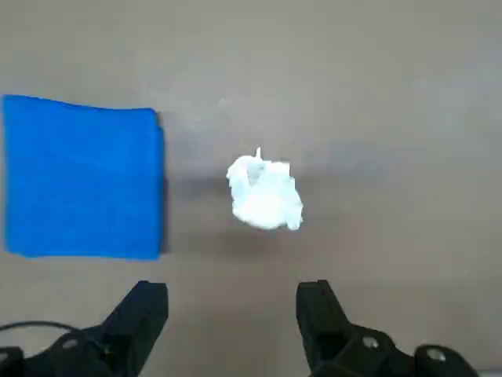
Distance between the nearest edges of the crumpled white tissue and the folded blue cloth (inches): 3.1 inches
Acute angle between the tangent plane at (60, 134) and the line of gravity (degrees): 87°
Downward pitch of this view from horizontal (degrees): 81°
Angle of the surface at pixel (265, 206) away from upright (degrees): 82°
